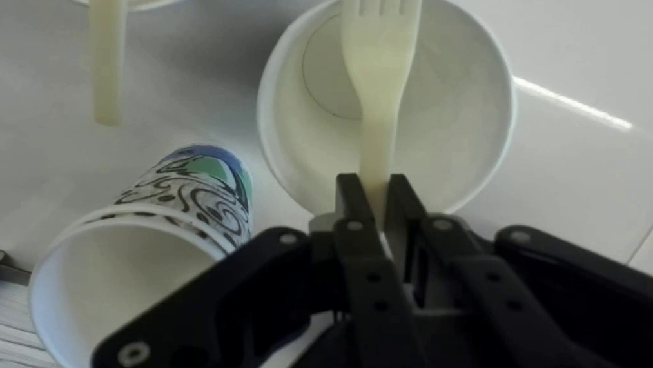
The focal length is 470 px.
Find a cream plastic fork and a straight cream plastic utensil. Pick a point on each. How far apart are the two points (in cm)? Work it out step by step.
Cream plastic fork: pixel (379, 8), depth: about 14.3 cm
Straight cream plastic utensil: pixel (104, 29), depth: about 14.8 cm
Difference in the image plane: about 8.6 cm
Depth difference = 14.8 - 14.3 = 0.5 cm
Total distance = sqrt(difference in the image plane^2 + depth difference^2) = sqrt(8.6^2 + 0.5^2) = 8.6 cm
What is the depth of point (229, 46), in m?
0.269
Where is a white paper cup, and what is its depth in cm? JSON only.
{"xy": [456, 122], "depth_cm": 17.4}
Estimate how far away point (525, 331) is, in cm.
8.1
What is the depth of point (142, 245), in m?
0.212
